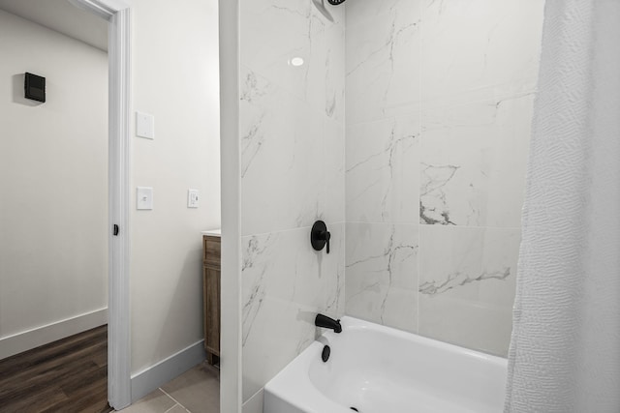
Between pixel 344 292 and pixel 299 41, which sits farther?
pixel 344 292

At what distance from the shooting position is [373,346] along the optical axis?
1.30 m

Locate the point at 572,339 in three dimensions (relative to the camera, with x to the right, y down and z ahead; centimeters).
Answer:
(43, 22, 43)

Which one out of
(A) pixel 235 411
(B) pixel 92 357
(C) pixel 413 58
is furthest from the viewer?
(B) pixel 92 357

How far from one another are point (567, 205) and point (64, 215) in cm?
295

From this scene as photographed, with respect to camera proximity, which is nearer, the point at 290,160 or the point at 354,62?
the point at 290,160

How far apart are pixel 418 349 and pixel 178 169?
1637 mm

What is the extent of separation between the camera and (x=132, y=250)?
140 centimetres

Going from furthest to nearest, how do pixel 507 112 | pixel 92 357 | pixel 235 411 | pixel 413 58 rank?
1. pixel 92 357
2. pixel 413 58
3. pixel 507 112
4. pixel 235 411

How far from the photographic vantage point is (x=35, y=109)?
197 cm

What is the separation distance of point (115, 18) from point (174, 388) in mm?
2017

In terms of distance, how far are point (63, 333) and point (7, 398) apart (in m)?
0.79

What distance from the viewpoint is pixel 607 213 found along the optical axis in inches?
16.6

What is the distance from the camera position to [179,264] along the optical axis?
167 centimetres

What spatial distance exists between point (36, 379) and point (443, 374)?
2256 millimetres

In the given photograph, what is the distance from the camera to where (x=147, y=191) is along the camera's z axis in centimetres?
147

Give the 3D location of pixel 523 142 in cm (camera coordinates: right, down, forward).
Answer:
(80, -24, 100)

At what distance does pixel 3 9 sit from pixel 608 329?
334 cm

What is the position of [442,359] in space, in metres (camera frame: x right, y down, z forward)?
(0.57, 0.66, 1.14)

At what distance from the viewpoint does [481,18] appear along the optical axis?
1.06 m

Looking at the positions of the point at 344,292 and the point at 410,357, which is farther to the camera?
the point at 344,292

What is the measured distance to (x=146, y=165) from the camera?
147 centimetres

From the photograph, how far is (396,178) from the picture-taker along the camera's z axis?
1.26 metres
